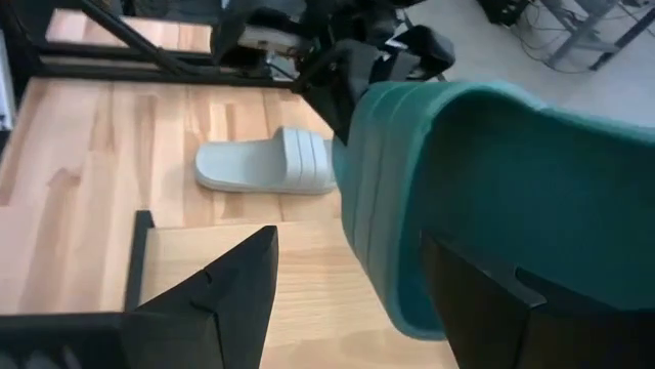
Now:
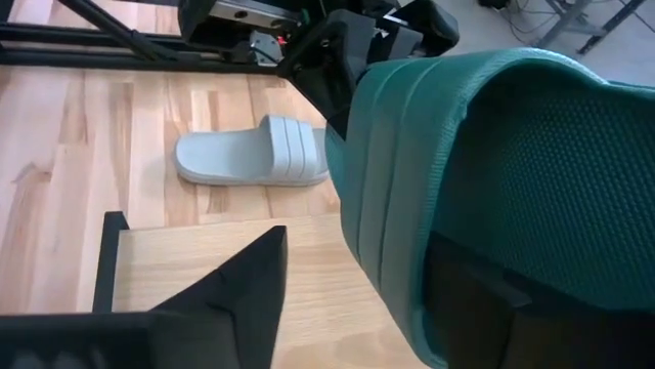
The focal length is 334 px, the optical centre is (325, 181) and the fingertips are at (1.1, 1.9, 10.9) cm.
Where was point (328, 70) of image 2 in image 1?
[335, 87]
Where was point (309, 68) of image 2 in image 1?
[319, 86]
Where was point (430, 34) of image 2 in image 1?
[427, 56]
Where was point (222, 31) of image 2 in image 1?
[248, 58]
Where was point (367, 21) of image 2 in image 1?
[370, 48]
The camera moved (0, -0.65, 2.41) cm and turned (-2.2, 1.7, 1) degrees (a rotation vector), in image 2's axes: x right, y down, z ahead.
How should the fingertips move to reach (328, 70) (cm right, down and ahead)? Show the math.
In image 1: (335, 87)
Lens distortion: small
With the camera's turn undone = (335, 87) rotated by (2.2, -1.7, -1) degrees = (323, 73)
Disparity in x = 323 - 328 = -5 px, too small to triangulate
Depth by eye ≈ 18.6 cm
Right of the camera = (x - centre x) * depth / focal length = (328 - 325) * 18.6 / 334 = 0.2 cm
Down from the camera = (y - centre y) * depth / focal length = (70 - 181) * 18.6 / 334 = -6.2 cm
Offset = (right, down, depth) - fingertips = (0.2, -6.2, 18.6) - (1.1, 1.9, 10.9) = (-0.9, -8.1, 7.7) cm
Between the fingers? no
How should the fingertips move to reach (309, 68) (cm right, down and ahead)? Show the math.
In image 1: (319, 86)
Lens distortion: small
With the camera's turn undone = (319, 86) rotated by (2.2, -1.7, -1) degrees = (307, 72)
Disparity in y = 72 - 68 = 4 px, too small to triangulate
Depth by eye ≈ 19.4 cm
Right of the camera = (x - centre x) * depth / focal length = (309 - 325) * 19.4 / 334 = -0.9 cm
Down from the camera = (y - centre y) * depth / focal length = (68 - 181) * 19.4 / 334 = -6.6 cm
Offset = (right, down, depth) - fingertips = (-0.9, -6.6, 19.4) - (1.1, 1.9, 10.9) = (-2.0, -8.5, 8.5) cm
Between the fingers? no
